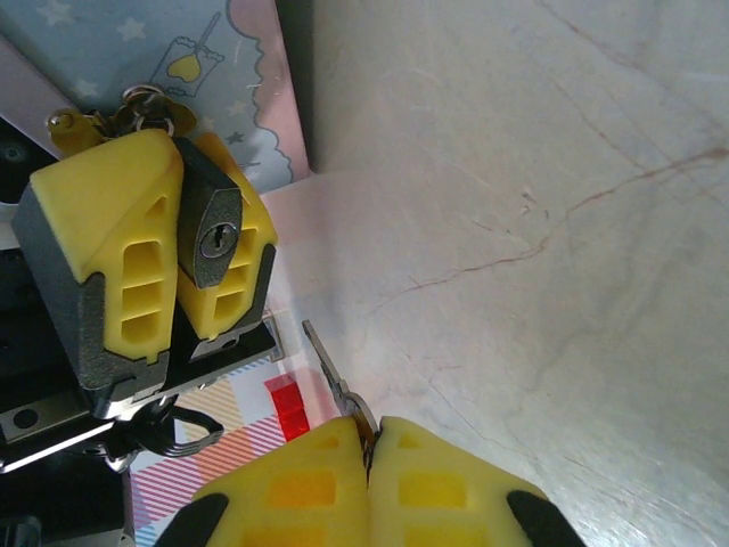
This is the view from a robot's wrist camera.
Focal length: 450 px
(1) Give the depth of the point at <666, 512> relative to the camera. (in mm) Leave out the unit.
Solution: 81
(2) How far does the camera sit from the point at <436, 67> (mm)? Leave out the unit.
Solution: 103
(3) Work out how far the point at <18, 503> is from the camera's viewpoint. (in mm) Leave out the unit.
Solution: 209
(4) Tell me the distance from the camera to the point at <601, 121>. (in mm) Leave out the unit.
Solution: 70
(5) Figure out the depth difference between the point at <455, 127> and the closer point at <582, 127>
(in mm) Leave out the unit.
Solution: 31
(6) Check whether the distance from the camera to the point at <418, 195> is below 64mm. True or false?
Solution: false
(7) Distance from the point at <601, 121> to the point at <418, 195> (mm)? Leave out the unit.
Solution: 63
